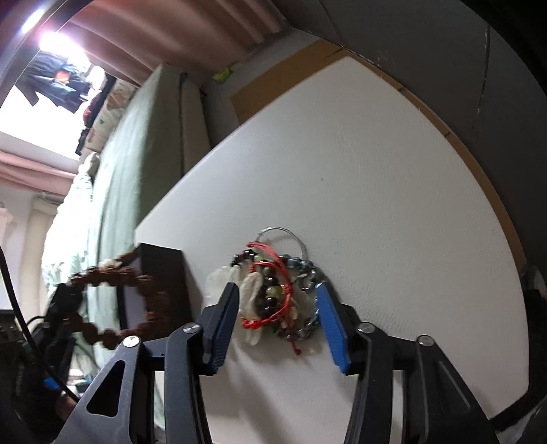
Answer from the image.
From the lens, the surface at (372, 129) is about 13.6 centimeters away.
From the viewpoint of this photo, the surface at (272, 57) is 95.6 centimeters away.
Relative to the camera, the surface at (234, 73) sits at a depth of 113.2 centimeters.
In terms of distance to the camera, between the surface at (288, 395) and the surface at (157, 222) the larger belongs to the surface at (157, 222).
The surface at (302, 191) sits 16.3 centimeters from the camera.
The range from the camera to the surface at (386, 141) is 12.9 centimeters.
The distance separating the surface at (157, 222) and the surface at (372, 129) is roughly 30.2 centimeters.
